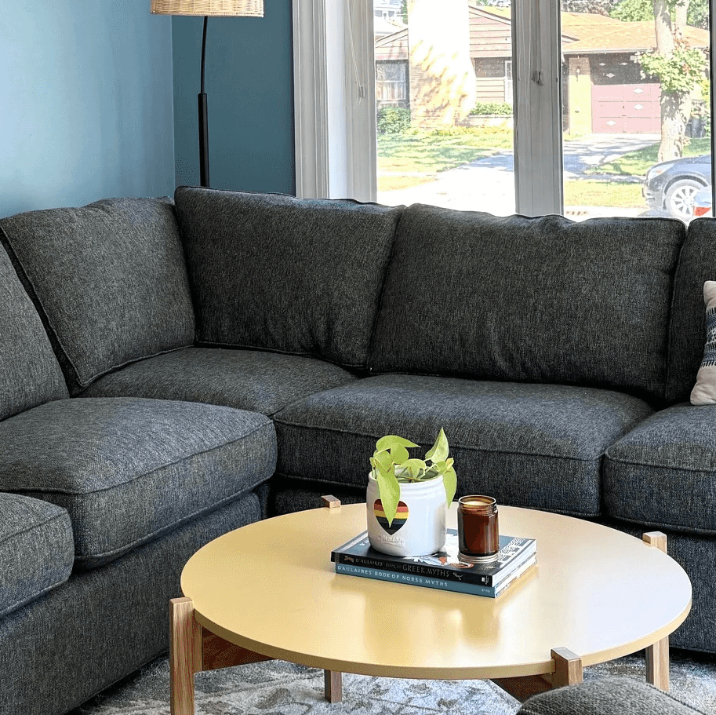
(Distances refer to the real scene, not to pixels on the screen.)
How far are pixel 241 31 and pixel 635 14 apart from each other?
1306 mm

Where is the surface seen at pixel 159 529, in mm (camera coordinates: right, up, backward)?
(-428, -370, -3429)

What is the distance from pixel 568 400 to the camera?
3.96 metres

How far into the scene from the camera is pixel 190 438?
3606 mm

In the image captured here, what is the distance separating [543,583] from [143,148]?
292 centimetres

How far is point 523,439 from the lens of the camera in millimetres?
3692

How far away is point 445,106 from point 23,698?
9.35 ft

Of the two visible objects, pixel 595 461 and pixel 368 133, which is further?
pixel 368 133

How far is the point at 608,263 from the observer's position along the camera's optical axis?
4.24m

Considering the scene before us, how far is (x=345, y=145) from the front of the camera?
5.40 metres

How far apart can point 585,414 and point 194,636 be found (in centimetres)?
144

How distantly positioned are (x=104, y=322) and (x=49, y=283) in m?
0.19

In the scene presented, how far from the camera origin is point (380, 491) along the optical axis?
9.41 feet

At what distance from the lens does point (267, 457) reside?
388cm

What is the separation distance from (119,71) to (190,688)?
293cm

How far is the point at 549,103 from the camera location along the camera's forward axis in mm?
5101

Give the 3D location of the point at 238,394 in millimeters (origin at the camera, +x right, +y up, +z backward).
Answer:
(-304, -93, -4035)

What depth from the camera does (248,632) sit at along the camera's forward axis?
8.46 feet

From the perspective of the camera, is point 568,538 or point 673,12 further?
point 673,12

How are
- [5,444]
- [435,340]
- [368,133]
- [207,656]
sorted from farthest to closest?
[368,133] → [435,340] → [5,444] → [207,656]

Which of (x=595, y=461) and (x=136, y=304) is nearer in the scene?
(x=595, y=461)

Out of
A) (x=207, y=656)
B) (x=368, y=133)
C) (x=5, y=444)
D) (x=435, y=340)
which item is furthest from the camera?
(x=368, y=133)

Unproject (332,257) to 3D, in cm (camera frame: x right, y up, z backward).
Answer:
(-8, 29, -457)
